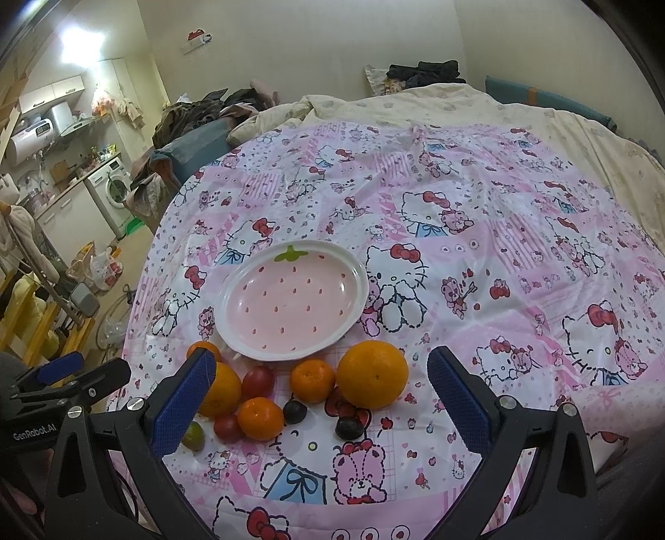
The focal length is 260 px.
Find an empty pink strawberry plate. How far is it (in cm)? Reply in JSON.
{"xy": [353, 308], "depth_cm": 28.9}
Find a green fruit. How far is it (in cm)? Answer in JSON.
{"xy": [193, 435], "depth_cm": 19.6}
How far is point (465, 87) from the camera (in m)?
0.87
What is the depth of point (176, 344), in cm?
29.5
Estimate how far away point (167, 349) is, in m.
0.29
